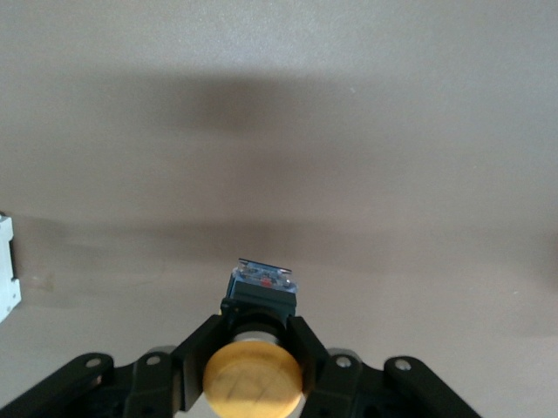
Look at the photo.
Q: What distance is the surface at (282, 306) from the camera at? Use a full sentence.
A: The surface at (282, 306) sits 16.3 centimeters from the camera.
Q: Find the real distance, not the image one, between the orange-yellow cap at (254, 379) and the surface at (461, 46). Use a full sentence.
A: From the orange-yellow cap at (254, 379) to the surface at (461, 46) it is 22.5 centimeters.
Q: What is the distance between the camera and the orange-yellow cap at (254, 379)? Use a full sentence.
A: The orange-yellow cap at (254, 379) sits 12.5 centimeters from the camera.
